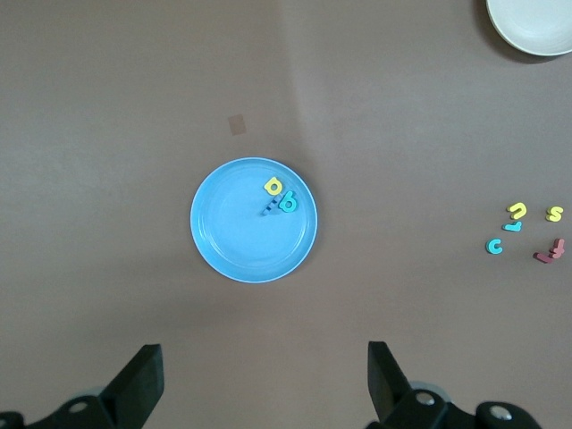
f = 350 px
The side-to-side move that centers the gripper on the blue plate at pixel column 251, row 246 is five centimetres to the left.
